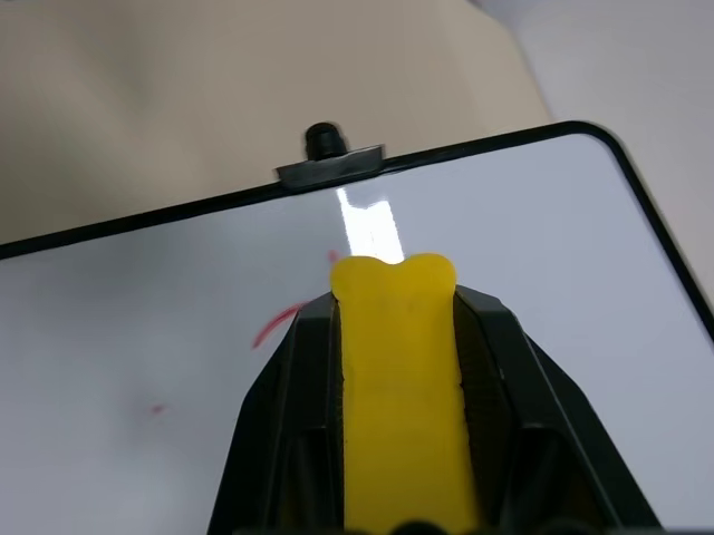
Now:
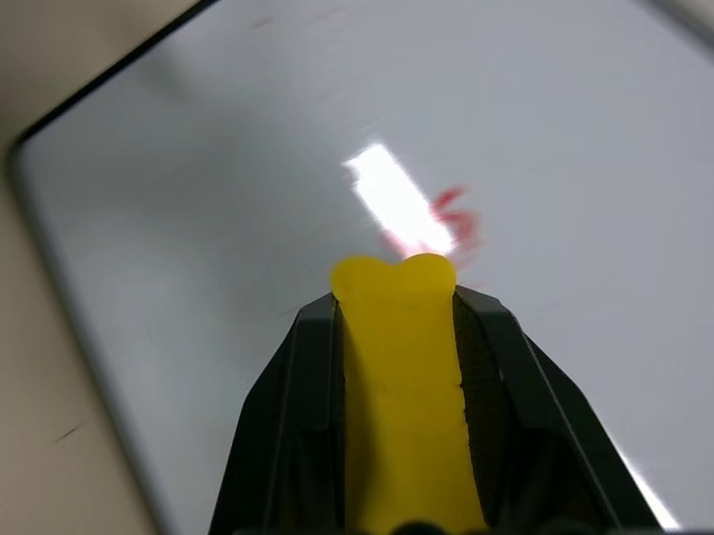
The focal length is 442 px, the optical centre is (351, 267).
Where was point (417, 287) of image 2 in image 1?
moved
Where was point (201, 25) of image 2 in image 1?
[279, 219]
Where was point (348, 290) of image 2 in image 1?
moved
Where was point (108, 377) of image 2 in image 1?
out of view
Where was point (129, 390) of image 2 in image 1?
out of view
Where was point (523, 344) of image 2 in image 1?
on the gripper
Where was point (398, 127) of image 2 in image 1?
hidden
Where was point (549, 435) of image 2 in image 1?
on the gripper
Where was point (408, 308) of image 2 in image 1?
moved
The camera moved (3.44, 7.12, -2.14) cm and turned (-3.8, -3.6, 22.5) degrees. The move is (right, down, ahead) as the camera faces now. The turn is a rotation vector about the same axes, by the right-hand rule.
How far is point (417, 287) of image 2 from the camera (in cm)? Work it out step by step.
Match in image 1: it moved, so can't triangulate
Depth: about 9.5 cm
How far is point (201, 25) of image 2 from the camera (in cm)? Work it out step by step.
Match in image 1: (279, 219)
Lens distortion: small
Corrected for the turn = (279, 219) rotated by (3.8, 3.6, -22.5) degrees = (288, 216)
Parallax in y = 216 - 25 = 191 px
Pixels from centre = 216 - 267 = -51 px
Depth = (focal length * move down - pixels from centre * move ahead) / parallax = (442 * 7.12 - (-51) * (-2.14)) / 191 = (3147.04 - 109.14) / 191 = 3037.9 / 191 = 15.9 cm
